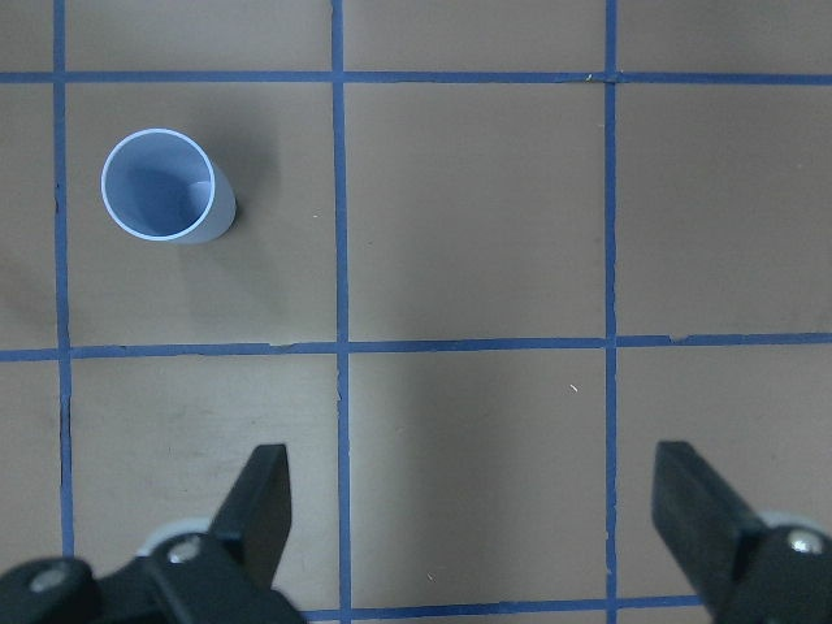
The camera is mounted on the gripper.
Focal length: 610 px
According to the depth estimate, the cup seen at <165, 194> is 50.7 centimetres from the camera.
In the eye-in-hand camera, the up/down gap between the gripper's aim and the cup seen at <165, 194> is 6.1 centimetres up.
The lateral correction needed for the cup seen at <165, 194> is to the left.
